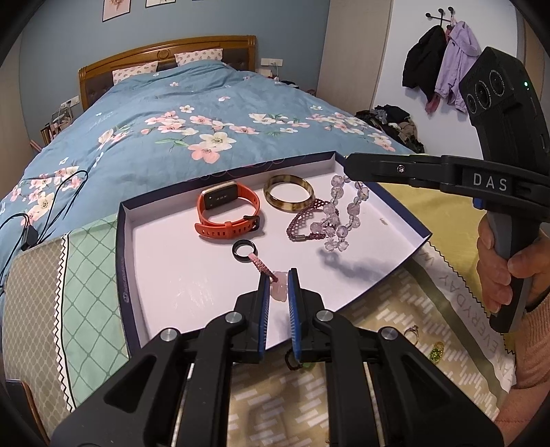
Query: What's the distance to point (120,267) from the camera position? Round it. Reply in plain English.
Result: About 14 cm from the camera.
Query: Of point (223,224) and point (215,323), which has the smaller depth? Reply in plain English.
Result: Point (215,323) sits closer.
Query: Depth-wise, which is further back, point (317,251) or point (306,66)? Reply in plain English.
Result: Point (306,66) is deeper.
